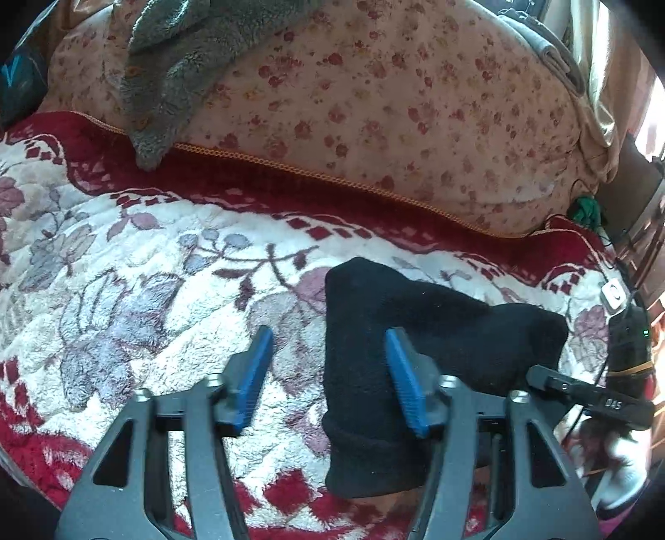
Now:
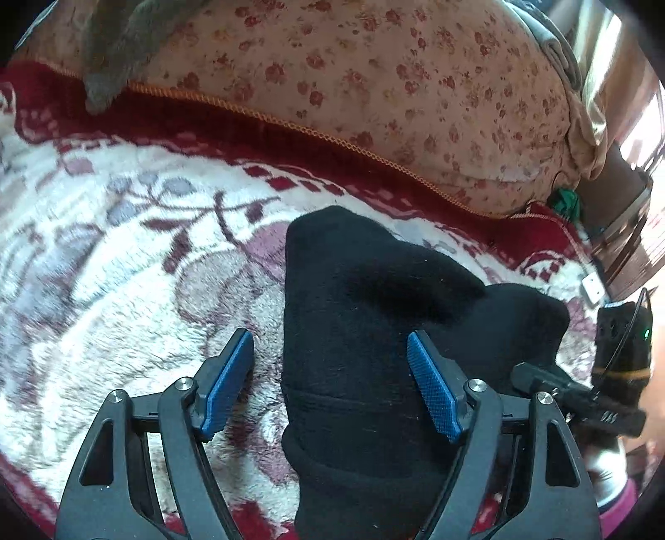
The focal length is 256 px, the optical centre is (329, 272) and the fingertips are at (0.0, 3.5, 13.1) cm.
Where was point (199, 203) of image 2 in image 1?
[256, 255]
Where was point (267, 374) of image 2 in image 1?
[314, 379]
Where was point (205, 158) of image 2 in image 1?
[254, 214]
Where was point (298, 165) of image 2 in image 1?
[332, 214]
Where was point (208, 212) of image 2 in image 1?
[264, 262]
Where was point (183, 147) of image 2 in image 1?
[234, 204]
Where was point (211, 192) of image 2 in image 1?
[264, 245]
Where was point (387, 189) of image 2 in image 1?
[411, 226]
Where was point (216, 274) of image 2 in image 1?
[275, 310]
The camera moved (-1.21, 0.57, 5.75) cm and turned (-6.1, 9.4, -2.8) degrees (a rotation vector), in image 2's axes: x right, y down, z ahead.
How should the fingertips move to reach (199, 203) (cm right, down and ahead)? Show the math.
Same point in image 1: (256, 255)
Lens distortion: too large to triangulate
Depth: about 16.9 cm
Right of the camera: about -9.7 cm
Down from the camera: about -5.1 cm
Offset = (right, down, depth) - fingertips = (-9.7, -5.1, 16.9) - (0.0, 3.5, 13.1) = (-9.7, -8.6, 3.8) cm
If I closed now, would that point be between the fingertips? no
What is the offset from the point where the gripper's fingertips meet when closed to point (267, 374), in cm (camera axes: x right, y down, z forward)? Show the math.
Same point in image 1: (314, 379)
Lens distortion: small
Without the rotation = (314, 379) rotated by (6.1, -9.4, 2.8) degrees = (268, 349)
Shift in y = 349 - 374 = -25 px
Pixels from centre = 349 - 272 = 77 px
Depth = (focal length * move down - pixels from centre * move ahead) / shift = (256 * 0.57 - 77 * 5.75) / (-25) = (145.92 - 442.75) / (-25) = -296.83 / (-25) = 11.9 cm
Right of the camera: about -3.1 cm
Down from the camera: about 5.2 cm
Offset = (right, down, depth) - fingertips = (-3.1, 5.2, 11.9) - (0.0, 3.5, 13.1) = (-3.1, 1.7, -1.2) cm
If I closed now, would that point be between the fingertips? maybe
